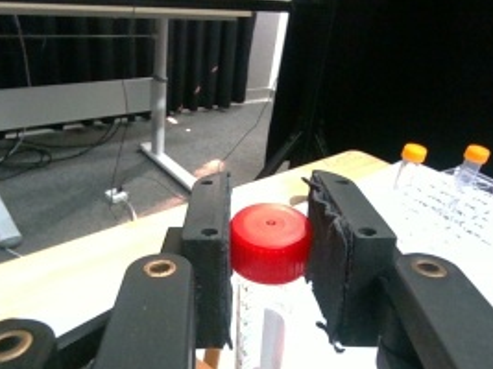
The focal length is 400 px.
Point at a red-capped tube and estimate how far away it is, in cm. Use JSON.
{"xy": [268, 275], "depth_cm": 9.0}
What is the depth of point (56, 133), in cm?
210.1
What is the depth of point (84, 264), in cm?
40.0
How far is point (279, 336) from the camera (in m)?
0.096
